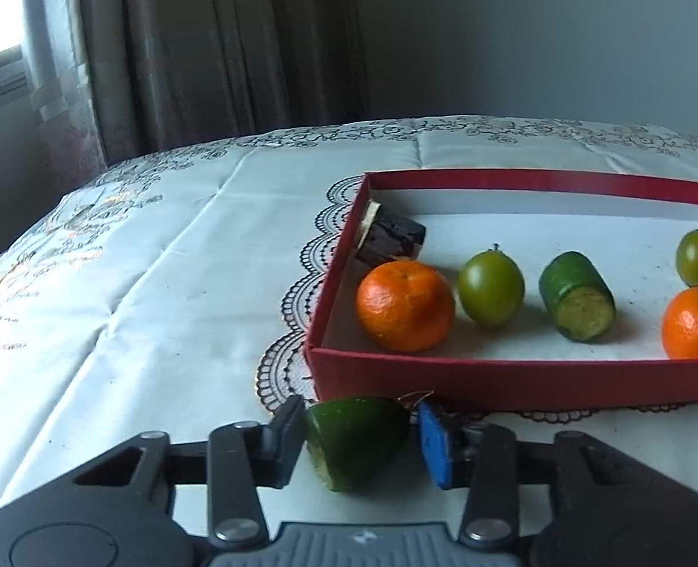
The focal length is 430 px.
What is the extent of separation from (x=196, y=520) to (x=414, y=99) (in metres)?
1.249

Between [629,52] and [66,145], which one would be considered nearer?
[66,145]

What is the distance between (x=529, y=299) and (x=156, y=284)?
23.9cm

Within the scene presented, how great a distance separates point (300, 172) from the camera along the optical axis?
0.422 meters

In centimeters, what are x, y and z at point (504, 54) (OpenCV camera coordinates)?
(41.2, -62.4, 98.7)

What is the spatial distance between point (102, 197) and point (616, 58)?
1171mm

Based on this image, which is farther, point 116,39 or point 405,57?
point 405,57

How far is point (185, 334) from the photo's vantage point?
22.8cm

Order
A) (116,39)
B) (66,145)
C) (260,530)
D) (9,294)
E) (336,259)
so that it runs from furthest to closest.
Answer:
(66,145) → (116,39) → (9,294) → (336,259) → (260,530)

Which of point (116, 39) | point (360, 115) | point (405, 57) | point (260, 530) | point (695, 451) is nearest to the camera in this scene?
point (260, 530)

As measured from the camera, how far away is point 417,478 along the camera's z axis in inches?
5.65

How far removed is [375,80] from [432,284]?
1.193 m

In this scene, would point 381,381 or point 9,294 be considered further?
point 9,294

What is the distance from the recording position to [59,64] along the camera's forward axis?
542mm

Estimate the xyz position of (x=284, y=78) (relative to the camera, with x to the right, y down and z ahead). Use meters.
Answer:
(-0.155, -0.483, 0.924)

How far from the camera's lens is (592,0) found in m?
0.788

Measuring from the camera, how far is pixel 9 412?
0.184 metres

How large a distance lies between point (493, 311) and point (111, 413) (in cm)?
19.2

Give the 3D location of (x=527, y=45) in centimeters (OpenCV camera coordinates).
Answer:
(46.6, -64.1, 94.2)

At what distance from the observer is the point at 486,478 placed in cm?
7.4

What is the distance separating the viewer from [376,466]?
141mm

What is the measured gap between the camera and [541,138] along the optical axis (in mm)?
459

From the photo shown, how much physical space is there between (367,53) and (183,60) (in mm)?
660
